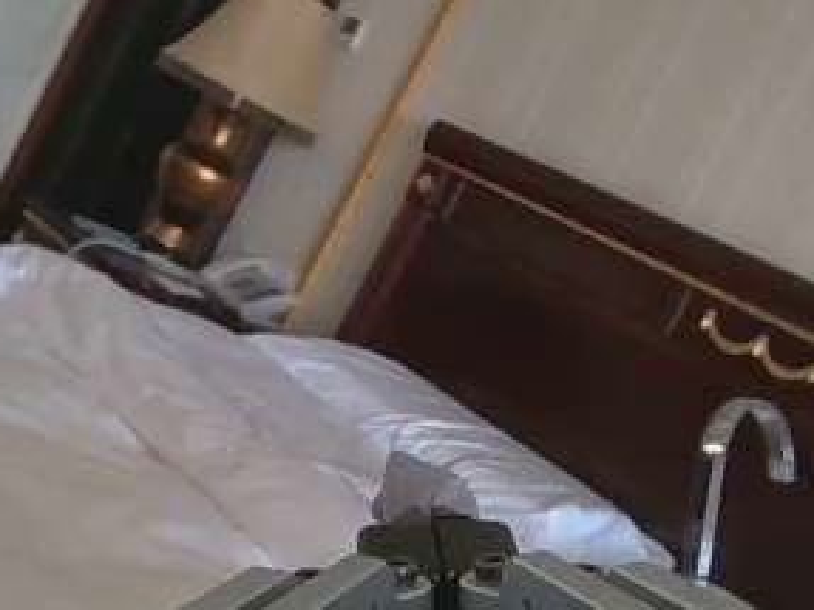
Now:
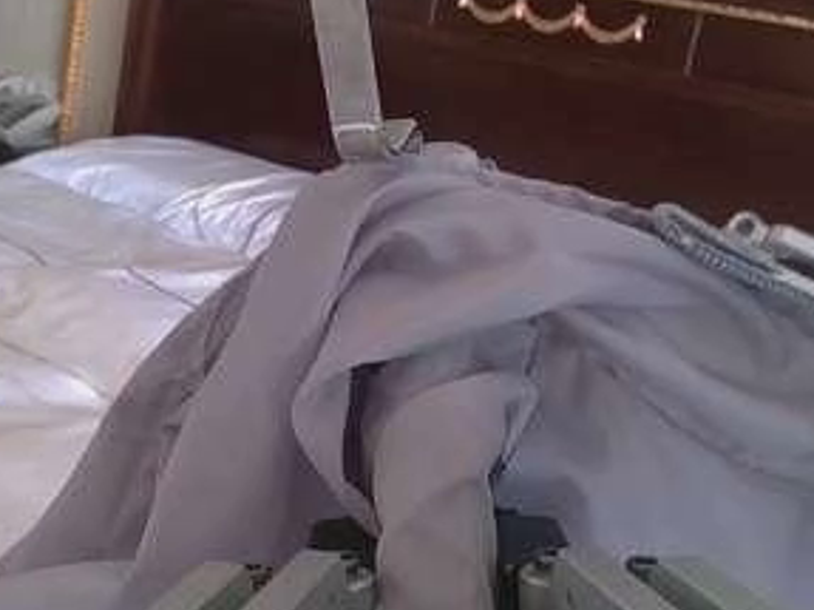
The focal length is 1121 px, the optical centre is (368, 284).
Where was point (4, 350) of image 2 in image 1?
[209, 505]
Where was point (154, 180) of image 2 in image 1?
[365, 393]
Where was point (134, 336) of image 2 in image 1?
[324, 530]
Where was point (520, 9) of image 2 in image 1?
[759, 348]
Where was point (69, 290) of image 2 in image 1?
[279, 469]
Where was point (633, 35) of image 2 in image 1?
out of view
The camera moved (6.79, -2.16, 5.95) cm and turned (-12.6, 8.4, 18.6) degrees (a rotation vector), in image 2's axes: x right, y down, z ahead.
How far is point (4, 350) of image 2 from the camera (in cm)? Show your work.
In image 1: (209, 505)
Lens distortion: small
With the camera's turn undone = (209, 505) rotated by (12.6, -8.4, -18.6) degrees = (85, 328)
Shift in x = 85 - 4 = 81 px
Pixels from centre = 85 - 368 = -283 px
Depth = (focal length * move right - pixels from centre * move ahead) / shift = (1121 * 6.79 - (-283) * 5.95) / 81 = (7611.59 - (-1683.85)) / 81 = 9295.44 / 81 = 114.8 cm
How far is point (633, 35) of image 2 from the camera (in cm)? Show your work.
In image 1: out of view, so can't triangulate
Depth by eye: about 186.0 cm
